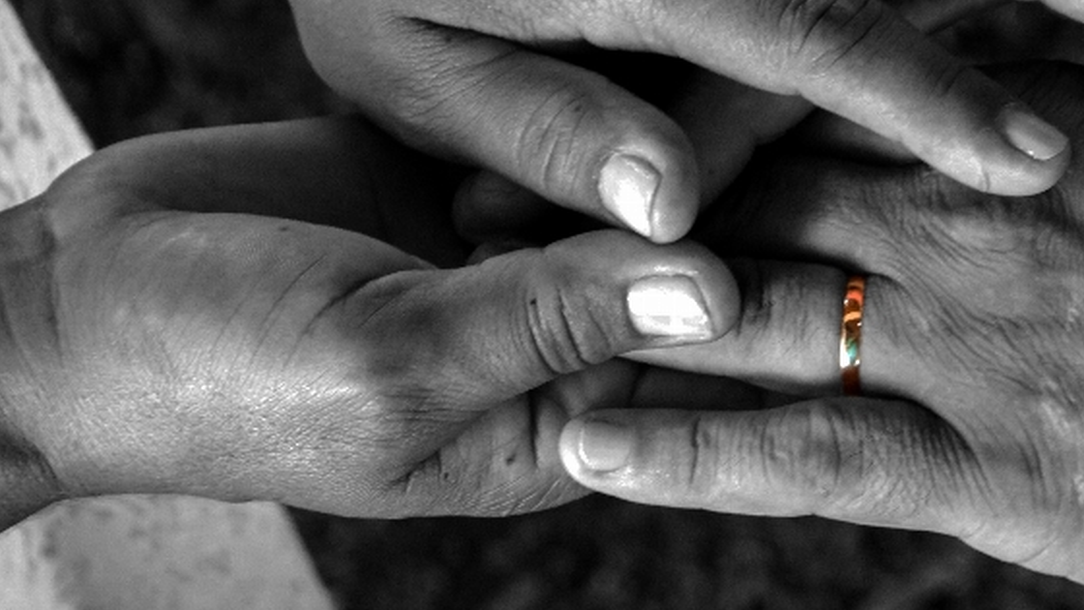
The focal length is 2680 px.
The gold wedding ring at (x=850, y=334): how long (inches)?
0.8 inches.

